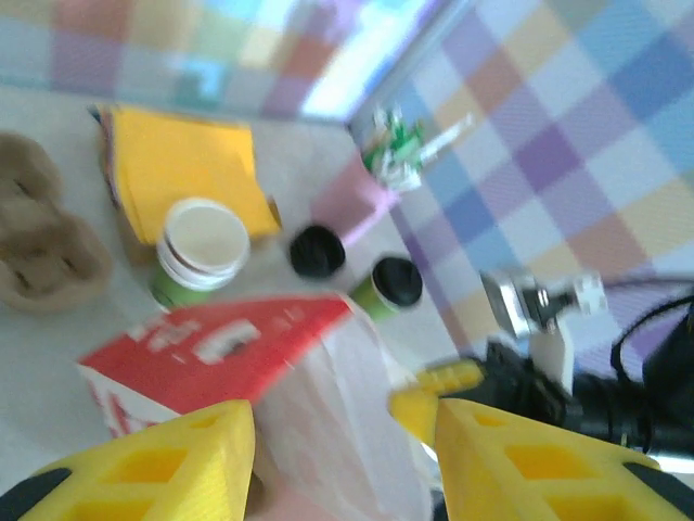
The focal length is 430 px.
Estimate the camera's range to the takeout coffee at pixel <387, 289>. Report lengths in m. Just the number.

0.612

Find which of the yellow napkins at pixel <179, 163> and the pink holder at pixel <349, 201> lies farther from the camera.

pink holder

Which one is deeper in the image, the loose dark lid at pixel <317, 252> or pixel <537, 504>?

loose dark lid at pixel <317, 252>

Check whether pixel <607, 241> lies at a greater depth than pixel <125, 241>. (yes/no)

Yes.

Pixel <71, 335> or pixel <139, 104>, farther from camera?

pixel <139, 104>

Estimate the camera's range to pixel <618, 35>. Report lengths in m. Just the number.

0.616

